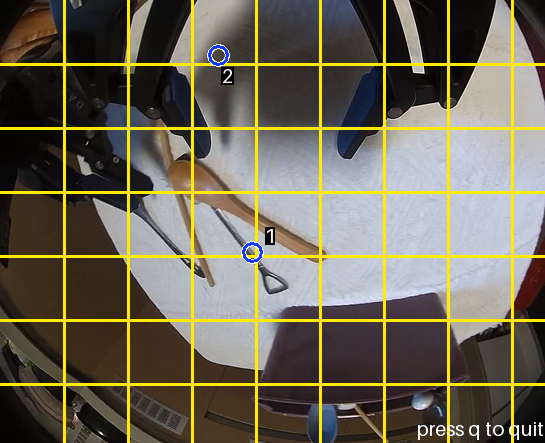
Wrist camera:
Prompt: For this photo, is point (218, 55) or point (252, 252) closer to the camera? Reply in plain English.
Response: Of the two, point (218, 55) and point (252, 252), the one nearest the camera is point (218, 55).

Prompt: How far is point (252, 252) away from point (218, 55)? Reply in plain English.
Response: Between point (252, 252) and point (218, 55), the distance is 16.7 centimetres.

